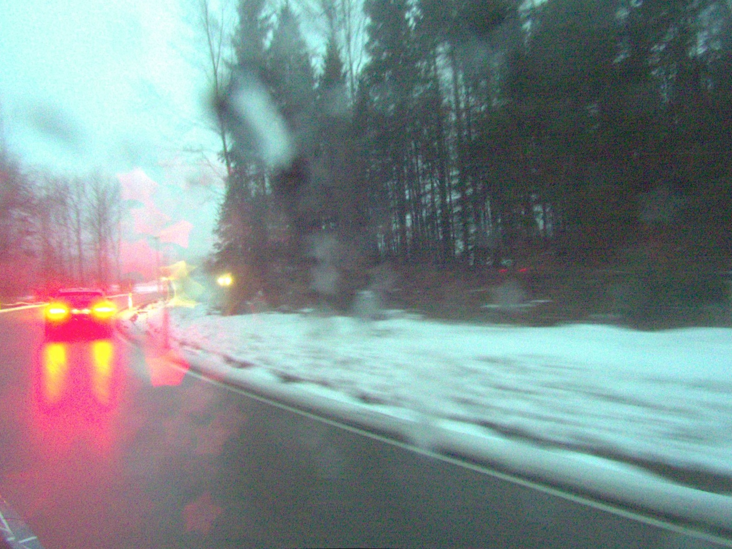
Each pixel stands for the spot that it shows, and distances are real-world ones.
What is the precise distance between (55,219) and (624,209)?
46629 millimetres

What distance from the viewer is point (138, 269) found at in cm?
1130

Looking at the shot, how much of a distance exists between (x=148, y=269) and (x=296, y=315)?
4.14 metres

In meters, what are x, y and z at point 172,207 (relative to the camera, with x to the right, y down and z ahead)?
(-4.93, -1.67, 11.49)

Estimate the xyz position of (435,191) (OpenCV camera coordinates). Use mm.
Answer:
(5639, -6558, 37289)

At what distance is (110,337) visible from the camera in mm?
12875

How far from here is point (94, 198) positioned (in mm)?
48736

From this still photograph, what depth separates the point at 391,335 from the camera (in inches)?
329

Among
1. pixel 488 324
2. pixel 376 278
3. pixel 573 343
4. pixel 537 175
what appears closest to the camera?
pixel 573 343

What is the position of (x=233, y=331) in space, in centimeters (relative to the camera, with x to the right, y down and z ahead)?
(-357, 149, 1216)

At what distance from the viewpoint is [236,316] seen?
49.6 feet

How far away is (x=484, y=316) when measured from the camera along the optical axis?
894 cm

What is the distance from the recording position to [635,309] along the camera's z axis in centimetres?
739

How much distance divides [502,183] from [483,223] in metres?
2.37

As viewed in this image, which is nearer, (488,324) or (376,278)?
(488,324)

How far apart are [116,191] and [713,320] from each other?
59818 millimetres

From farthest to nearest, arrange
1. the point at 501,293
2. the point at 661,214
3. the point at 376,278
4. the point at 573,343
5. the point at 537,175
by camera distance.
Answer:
the point at 537,175
the point at 376,278
the point at 501,293
the point at 661,214
the point at 573,343

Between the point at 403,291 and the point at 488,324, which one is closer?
the point at 488,324

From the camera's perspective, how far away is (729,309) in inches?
283

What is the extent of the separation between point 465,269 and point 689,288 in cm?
1907

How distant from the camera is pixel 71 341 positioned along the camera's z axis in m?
12.6

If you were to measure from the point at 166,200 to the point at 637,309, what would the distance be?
10.5 meters

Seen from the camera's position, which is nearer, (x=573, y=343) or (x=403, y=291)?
(x=573, y=343)
